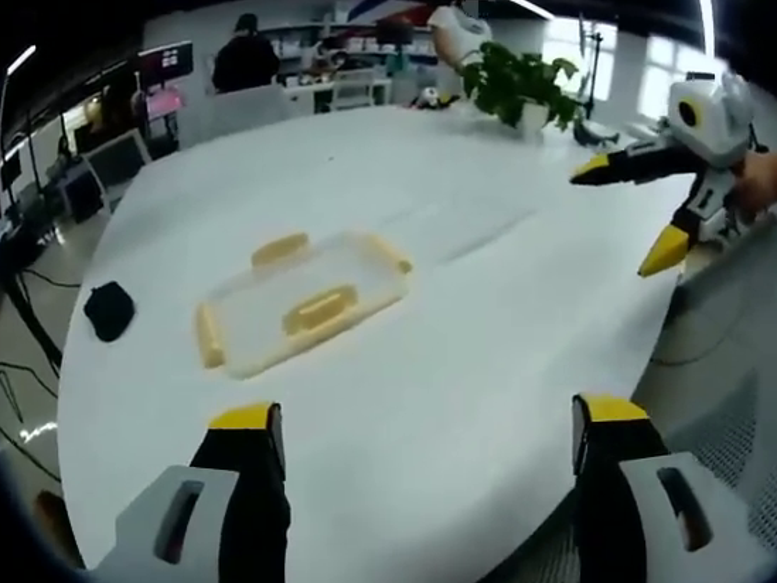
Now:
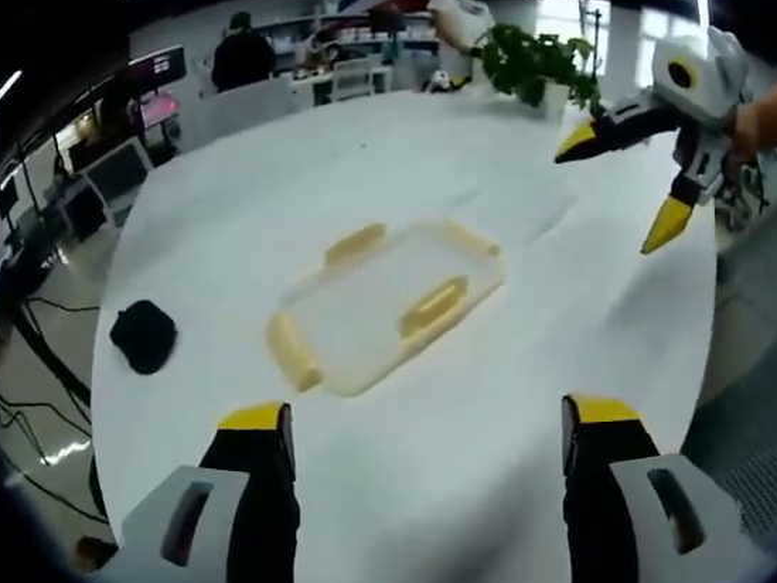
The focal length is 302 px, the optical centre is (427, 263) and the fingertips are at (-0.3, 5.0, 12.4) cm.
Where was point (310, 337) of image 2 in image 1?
[222, 326]
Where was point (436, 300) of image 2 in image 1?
[319, 305]
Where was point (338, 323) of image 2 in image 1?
[250, 317]
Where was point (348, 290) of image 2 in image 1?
[268, 290]
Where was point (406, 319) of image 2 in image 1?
[290, 318]
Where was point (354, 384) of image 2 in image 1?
[242, 368]
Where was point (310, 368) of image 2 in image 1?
[213, 350]
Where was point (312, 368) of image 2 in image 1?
[214, 350]
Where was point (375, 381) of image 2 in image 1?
[262, 369]
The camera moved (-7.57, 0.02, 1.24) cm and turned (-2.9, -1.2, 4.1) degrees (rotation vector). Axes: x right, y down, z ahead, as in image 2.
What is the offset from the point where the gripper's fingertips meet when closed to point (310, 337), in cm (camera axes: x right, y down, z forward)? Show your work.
Same point in image 1: (222, 326)
Lens distortion: too large to triangulate
Depth by eye ≈ 20.4 cm
Right of the camera ≈ -8.6 cm
Down from the camera ≈ 5.4 cm
From the fingertips = (right, down, depth) - fingertips = (-8.6, 5.4, 20.4) - (-0.3, 5.0, 12.4) = (-8.3, 0.4, 8.0) cm
Between the fingers? no
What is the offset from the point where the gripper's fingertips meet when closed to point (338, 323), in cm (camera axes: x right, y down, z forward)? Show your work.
Same point in image 1: (250, 317)
Lens distortion: too large to triangulate
Depth by eye ≈ 21.5 cm
Right of the camera ≈ -6.6 cm
Down from the camera ≈ 4.4 cm
From the fingertips = (right, down, depth) - fingertips = (-6.6, 4.4, 21.5) - (-0.3, 5.0, 12.4) = (-6.3, -0.6, 9.1) cm
Between the fingers? no
